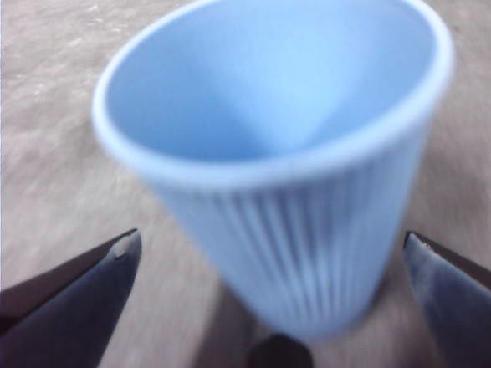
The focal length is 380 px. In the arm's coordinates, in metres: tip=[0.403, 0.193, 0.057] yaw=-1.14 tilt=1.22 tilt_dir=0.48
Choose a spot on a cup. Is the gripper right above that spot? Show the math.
Cup: at (270, 106)
Where the gripper would land: (285, 298)
Error right in the image ≈ 0.003 m
Error up in the image ≈ 0.033 m
Image right, in the arm's axes = (cos(yaw), sin(yaw)) = (cos(-1.14), sin(-1.14)) = (0.418, -0.909)
Image up, in the arm's axes = (-sin(yaw), cos(yaw)) = (0.909, 0.418)
Move = error right * image right + error up * image up = 0.003 * (0.418, -0.909) + 0.033 * (0.909, 0.418) = (0.031, 0.011) m
New position = tip + move = (0.403, 0.193) + (0.031, 0.011) = (0.434, 0.204) m
Length of the move = sqrt(0.031^2 + 0.011^2) = 0.033 m
Lined up (within 0.02 m)? 0.033 >= 0.02, so no
